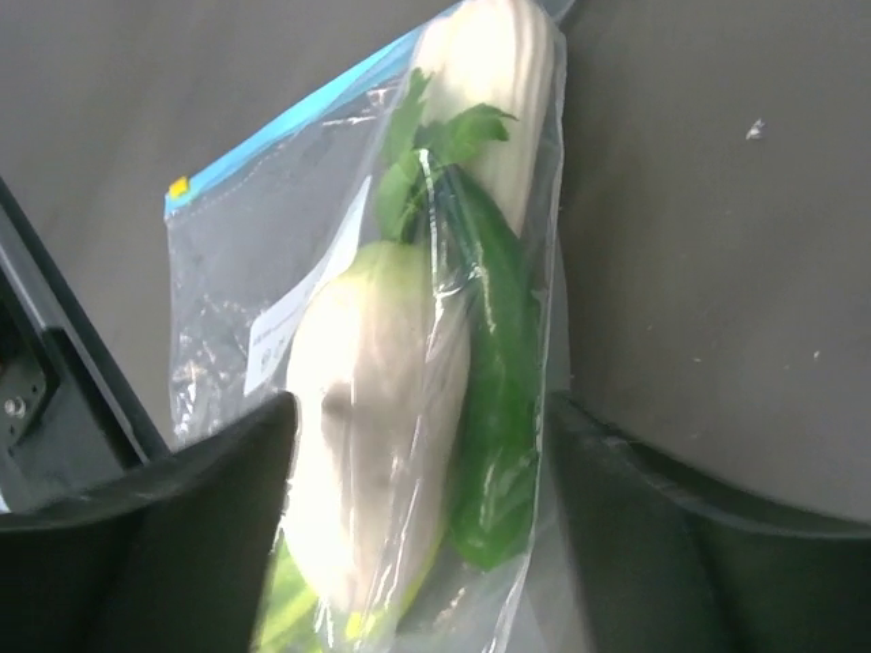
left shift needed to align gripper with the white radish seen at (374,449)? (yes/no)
Yes.

